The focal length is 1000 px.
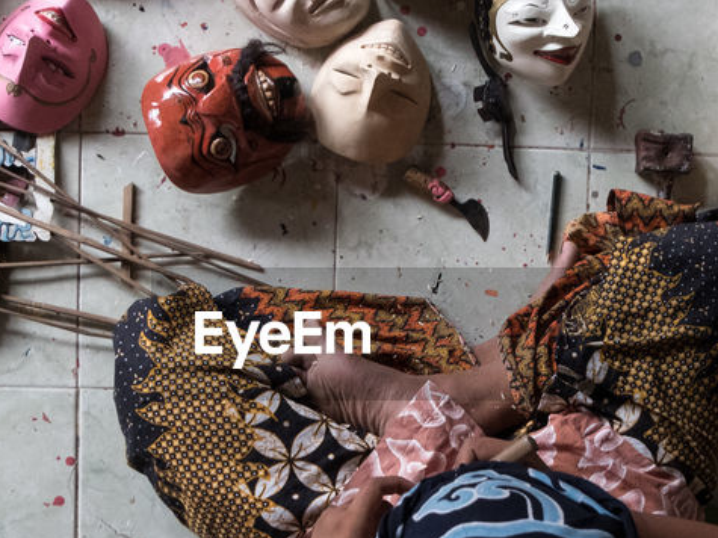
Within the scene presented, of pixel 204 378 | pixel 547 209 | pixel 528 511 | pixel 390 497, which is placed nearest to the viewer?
pixel 528 511

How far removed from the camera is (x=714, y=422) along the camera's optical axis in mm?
1896

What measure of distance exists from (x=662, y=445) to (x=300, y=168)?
3.51 ft

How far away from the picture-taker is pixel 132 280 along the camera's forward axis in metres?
2.41

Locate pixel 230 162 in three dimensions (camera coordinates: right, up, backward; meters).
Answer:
(-0.27, 0.23, -2.23)

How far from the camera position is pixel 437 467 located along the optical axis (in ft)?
6.09

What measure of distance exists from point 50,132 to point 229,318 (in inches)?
25.3

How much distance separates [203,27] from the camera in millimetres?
2436

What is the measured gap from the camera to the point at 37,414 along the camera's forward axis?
7.95ft

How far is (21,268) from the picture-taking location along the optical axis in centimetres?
243

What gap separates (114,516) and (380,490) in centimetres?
101

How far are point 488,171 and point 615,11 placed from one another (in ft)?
1.62

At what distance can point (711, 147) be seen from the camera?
94.2 inches

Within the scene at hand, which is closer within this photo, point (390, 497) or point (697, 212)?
point (390, 497)

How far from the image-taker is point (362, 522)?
1.60 metres

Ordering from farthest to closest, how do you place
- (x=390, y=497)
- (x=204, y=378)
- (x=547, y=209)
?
(x=547, y=209) → (x=204, y=378) → (x=390, y=497)

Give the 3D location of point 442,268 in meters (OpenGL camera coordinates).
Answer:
(0.20, 0.00, -2.40)

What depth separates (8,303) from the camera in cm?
242

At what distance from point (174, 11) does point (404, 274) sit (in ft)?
2.68

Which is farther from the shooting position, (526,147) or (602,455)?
(526,147)

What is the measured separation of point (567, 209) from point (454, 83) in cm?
40

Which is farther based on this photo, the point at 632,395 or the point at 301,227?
the point at 301,227

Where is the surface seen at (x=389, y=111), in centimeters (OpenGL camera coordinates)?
(7, 34, -222)
